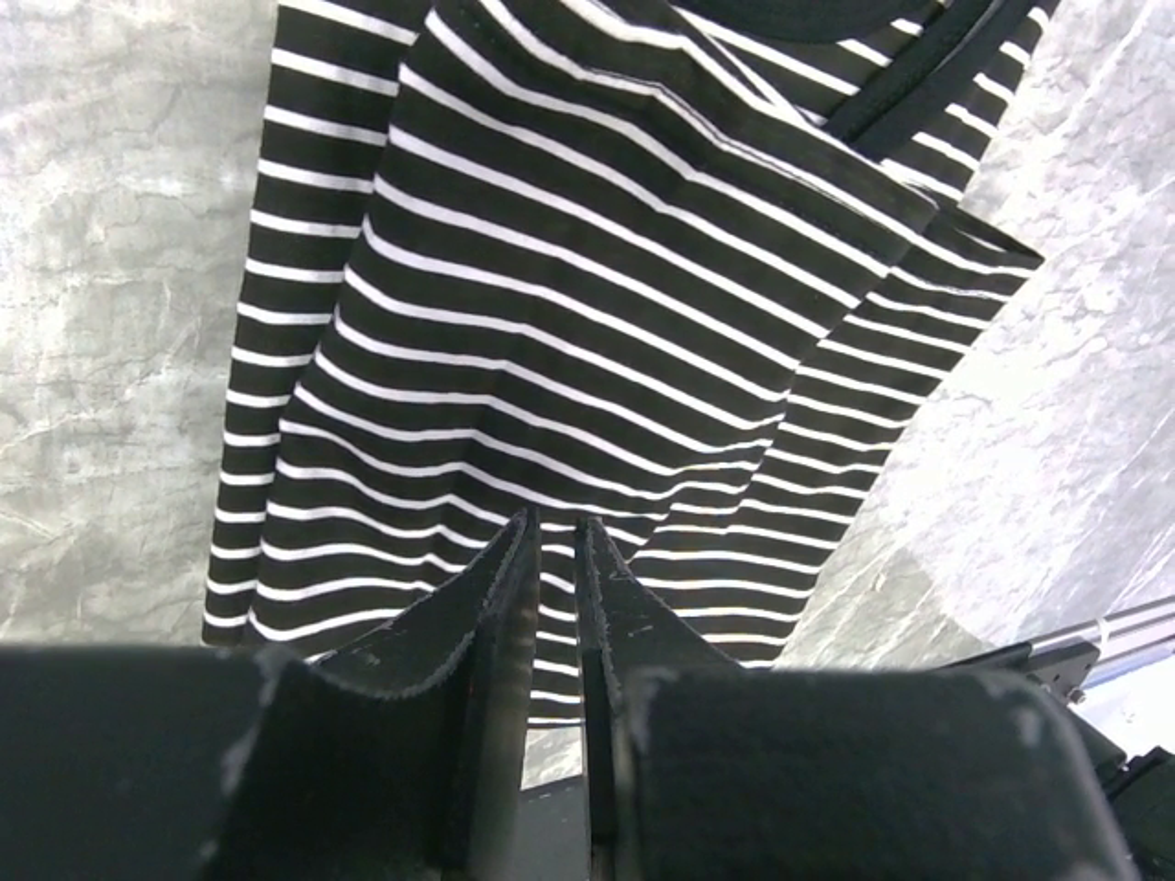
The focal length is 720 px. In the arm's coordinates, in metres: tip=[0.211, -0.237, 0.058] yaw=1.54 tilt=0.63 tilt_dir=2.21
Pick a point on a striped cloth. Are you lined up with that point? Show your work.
Striped cloth: pixel (637, 265)
Spot straight below the gripper: (482, 447)
Offset right in the image ~ 0.039 m
Offset up in the image ~ 0.043 m
Image right, in the arm's axes = (cos(yaw), sin(yaw)) = (cos(1.54), sin(1.54)) = (0.031, 1.000)
Image up, in the arm's axes = (-sin(yaw), cos(yaw)) = (-1.000, 0.031)
Move = offset right * image right + offset up * image up = 0.039 * (0.031, 1.000) + 0.043 * (-1.000, 0.031) = (-0.042, 0.040) m
New position = tip + move = (0.211, -0.237) + (-0.042, 0.040) = (0.169, -0.197) m
Length of the move = sqrt((-0.042)**2 + 0.040**2) = 0.058 m
Lined up (within 0.02 m)? 0.058 >= 0.02, so no
